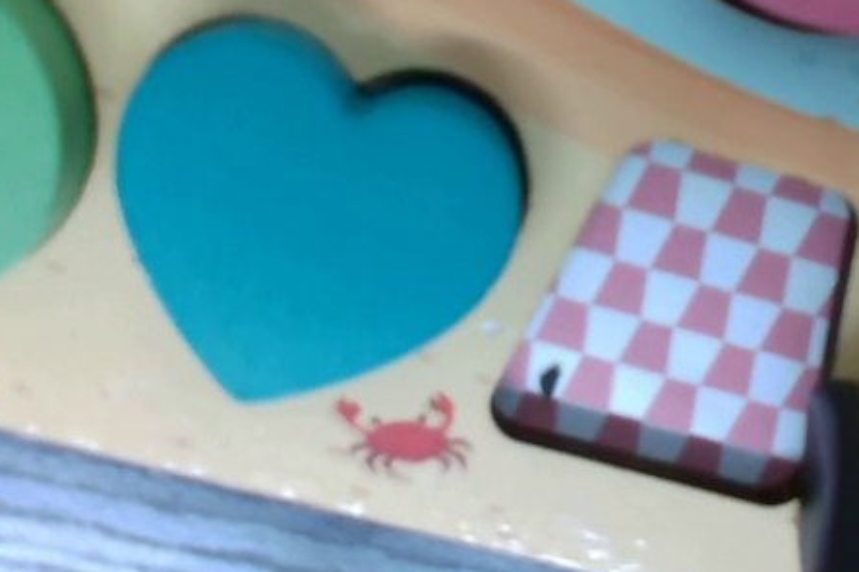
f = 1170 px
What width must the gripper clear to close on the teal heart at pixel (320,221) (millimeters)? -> The teal heart at pixel (320,221) is approximately 32 millimeters in width.
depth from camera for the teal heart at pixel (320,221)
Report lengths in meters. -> The teal heart at pixel (320,221) is at a depth of 0.098 meters.
